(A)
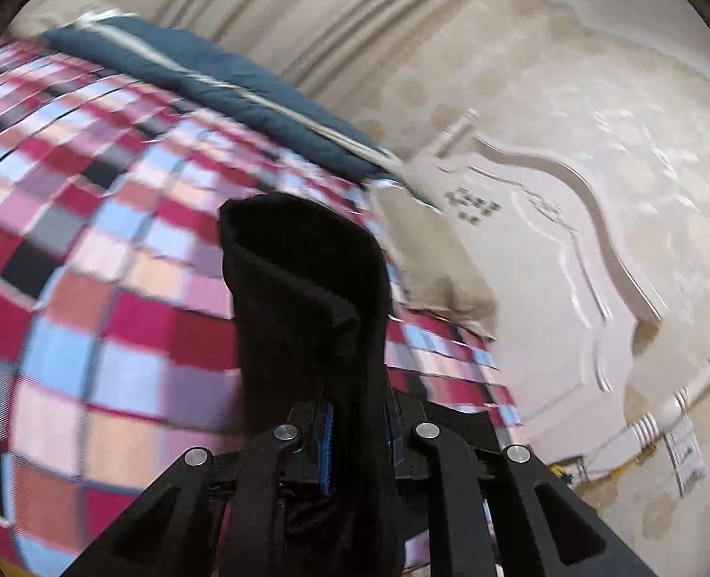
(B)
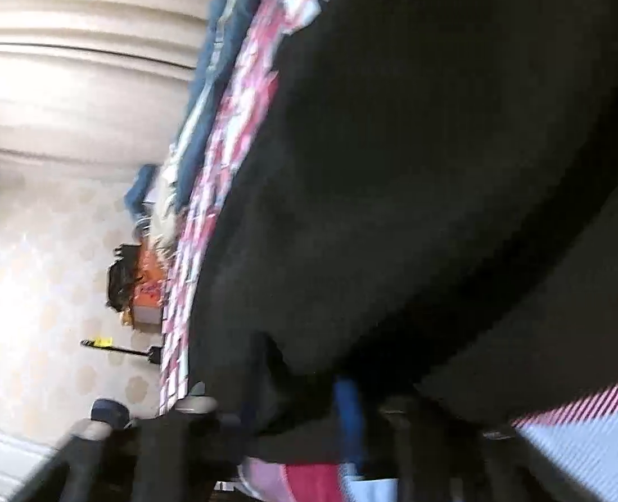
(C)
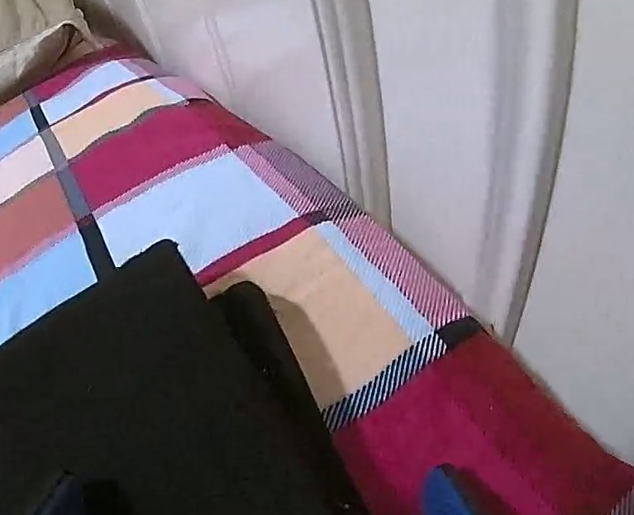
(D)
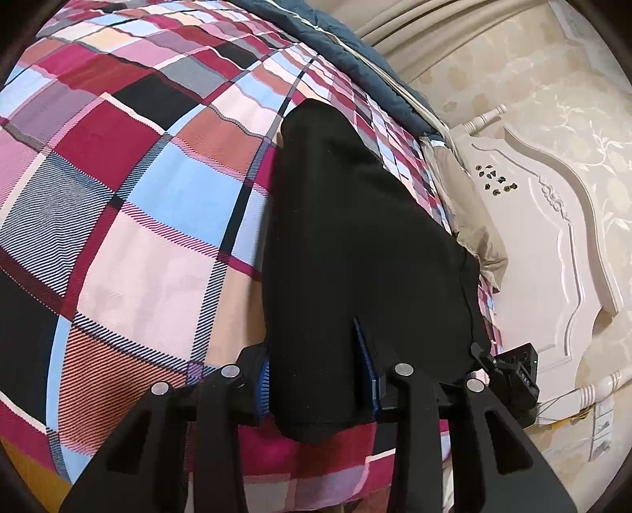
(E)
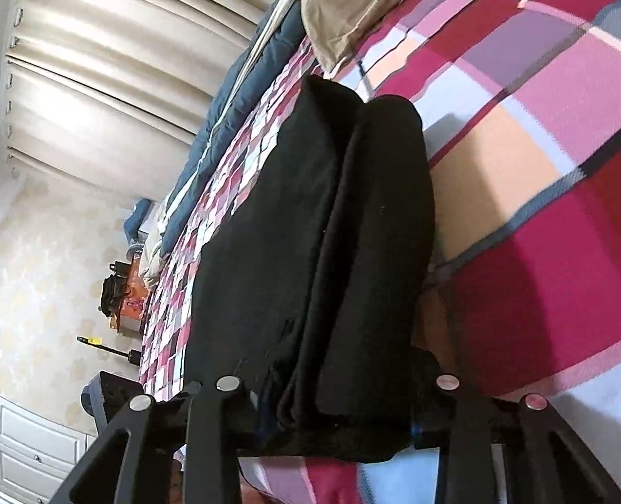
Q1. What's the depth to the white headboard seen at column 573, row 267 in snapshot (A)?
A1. 71.0 cm

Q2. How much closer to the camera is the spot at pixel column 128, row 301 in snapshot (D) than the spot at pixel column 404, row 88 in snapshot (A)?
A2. 127.5 cm

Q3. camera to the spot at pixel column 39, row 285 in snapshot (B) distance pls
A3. 182.9 cm

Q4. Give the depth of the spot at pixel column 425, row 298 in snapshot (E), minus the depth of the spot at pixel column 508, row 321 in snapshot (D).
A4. -52.1 cm

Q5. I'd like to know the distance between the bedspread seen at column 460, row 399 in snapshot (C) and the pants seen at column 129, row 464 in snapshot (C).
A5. 8.3 cm

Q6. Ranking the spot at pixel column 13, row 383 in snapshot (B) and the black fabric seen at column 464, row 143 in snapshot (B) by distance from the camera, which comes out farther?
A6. the spot at pixel column 13, row 383 in snapshot (B)

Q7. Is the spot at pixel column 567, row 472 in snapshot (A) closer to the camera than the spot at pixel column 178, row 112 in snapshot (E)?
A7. yep

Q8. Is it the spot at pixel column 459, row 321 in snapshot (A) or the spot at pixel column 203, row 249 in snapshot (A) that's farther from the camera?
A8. the spot at pixel column 459, row 321 in snapshot (A)

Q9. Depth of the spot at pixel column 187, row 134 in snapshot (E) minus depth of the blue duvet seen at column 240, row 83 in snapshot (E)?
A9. 84.9 cm

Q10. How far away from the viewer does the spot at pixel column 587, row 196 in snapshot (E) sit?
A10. 7.0 cm

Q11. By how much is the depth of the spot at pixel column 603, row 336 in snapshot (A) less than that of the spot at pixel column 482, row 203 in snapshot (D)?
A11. 14.4 cm

